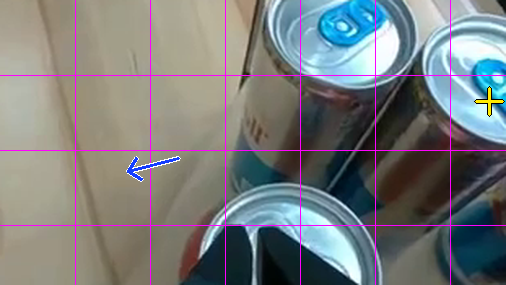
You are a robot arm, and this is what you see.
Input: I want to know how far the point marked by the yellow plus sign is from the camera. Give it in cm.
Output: 18.0
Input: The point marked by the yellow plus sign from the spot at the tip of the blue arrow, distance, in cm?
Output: 22.8
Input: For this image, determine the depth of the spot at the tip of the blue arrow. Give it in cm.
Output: 34.0
